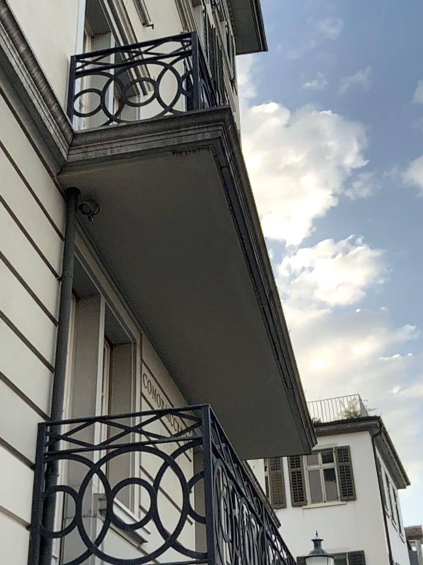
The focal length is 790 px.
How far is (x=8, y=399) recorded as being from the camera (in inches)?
142

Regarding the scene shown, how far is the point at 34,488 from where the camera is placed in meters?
3.71

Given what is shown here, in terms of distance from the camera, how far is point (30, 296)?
4.07 meters

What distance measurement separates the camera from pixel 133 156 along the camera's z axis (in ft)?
14.7

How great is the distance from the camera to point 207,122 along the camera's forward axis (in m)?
4.48

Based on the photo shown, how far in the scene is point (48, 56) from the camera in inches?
192

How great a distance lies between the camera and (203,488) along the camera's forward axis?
3537mm

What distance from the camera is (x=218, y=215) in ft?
16.3

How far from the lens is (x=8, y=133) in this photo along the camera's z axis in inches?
155
